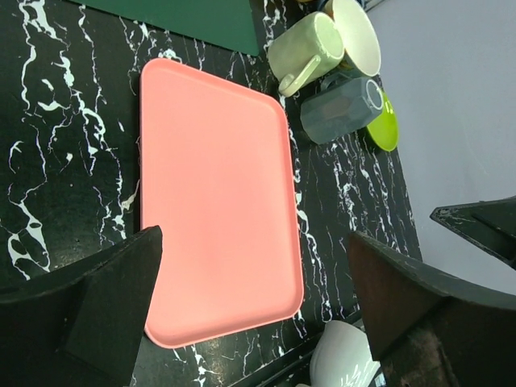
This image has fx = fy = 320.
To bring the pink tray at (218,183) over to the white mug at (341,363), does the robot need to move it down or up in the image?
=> down
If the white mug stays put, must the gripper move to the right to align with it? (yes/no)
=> yes
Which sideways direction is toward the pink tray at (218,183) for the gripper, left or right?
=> left
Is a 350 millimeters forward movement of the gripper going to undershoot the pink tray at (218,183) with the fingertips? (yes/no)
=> no
